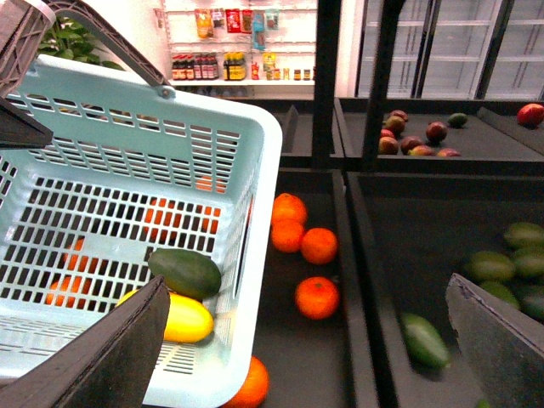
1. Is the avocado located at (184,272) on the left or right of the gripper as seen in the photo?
Left.
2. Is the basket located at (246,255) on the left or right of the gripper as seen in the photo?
Left.
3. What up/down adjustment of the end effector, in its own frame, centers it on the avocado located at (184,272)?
20.8 cm down.
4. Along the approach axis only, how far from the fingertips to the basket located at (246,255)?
Around 17.3 cm.
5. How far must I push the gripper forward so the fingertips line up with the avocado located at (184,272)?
Around 24.5 cm.
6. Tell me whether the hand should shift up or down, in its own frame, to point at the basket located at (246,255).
Down.
